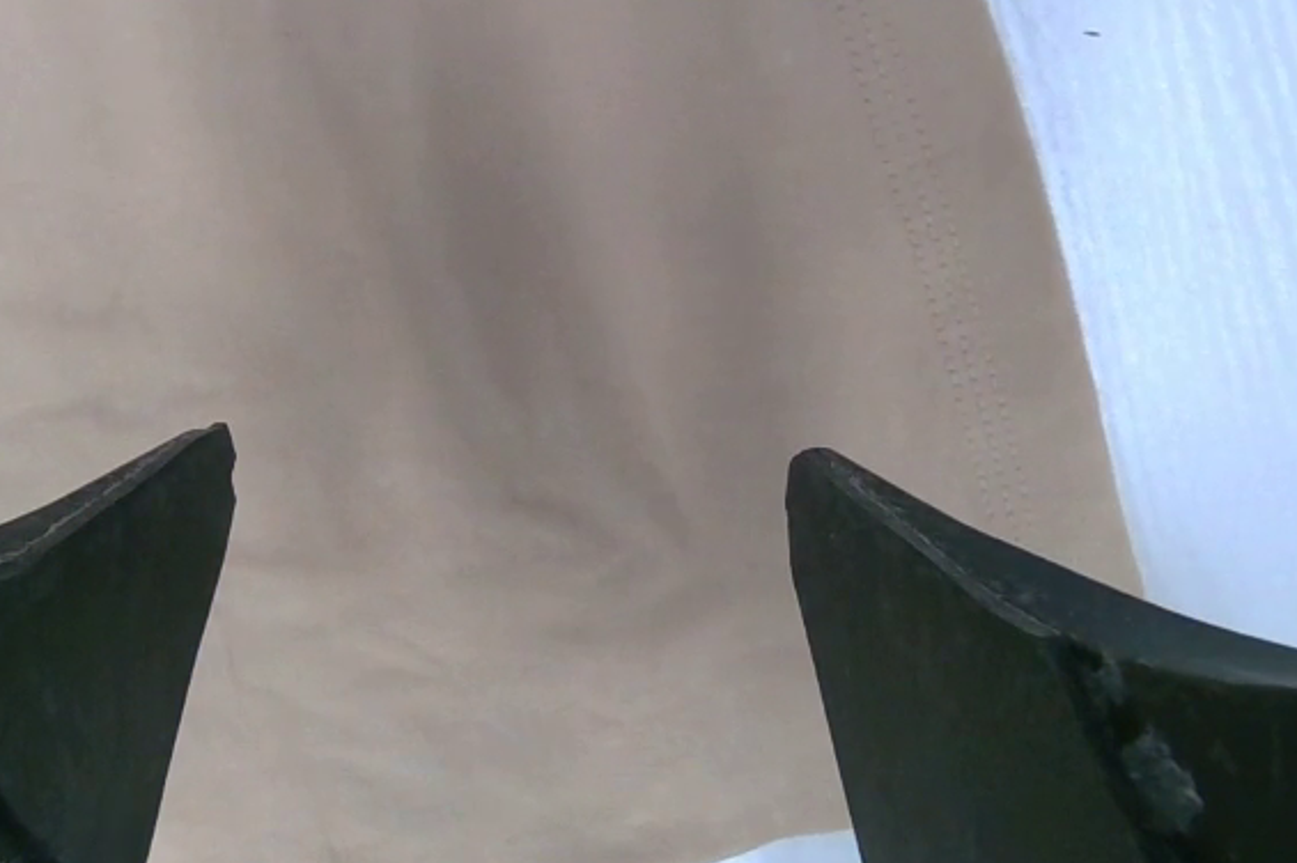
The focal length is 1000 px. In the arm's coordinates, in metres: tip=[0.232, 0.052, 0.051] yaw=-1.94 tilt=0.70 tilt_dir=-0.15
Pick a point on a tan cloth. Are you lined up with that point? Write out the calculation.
Tan cloth: pixel (428, 134)
Spot straight below the gripper: (549, 398)
Offset right in the picture ≈ -0.023 m
Offset up in the picture ≈ 0.049 m
Picture right, in the arm's axes = (cos(yaw), sin(yaw)) = (cos(-1.94), sin(-1.94)) = (-0.361, -0.933)
Picture up, in the arm's axes = (-sin(yaw), cos(yaw)) = (0.933, -0.361)
Move = offset right × picture right + offset up × picture up = -0.023 × (-0.361, -0.933) + 0.049 × (0.933, -0.361) = (0.054, 0.004) m
New position = tip + move = (0.232, 0.052) + (0.054, 0.004) = (0.286, 0.056) m
Length of the move = √(0.054² + 0.004²) = 0.054 m
Lined up (within 0.02 m)? 0.054 ≥ 0.02, so no
